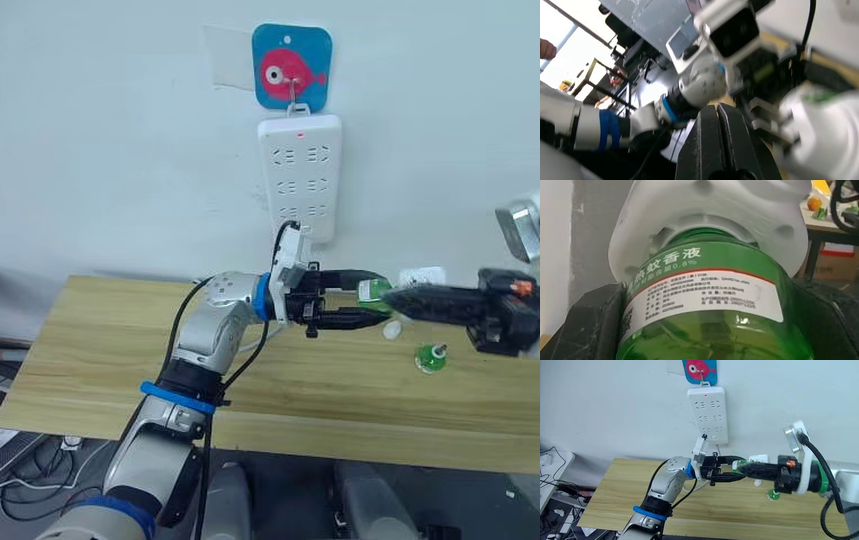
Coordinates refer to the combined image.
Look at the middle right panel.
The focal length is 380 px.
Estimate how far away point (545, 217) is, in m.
0.496
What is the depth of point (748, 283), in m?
0.075
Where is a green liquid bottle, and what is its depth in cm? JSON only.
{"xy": [710, 339], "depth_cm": 7.0}
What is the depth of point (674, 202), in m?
0.101
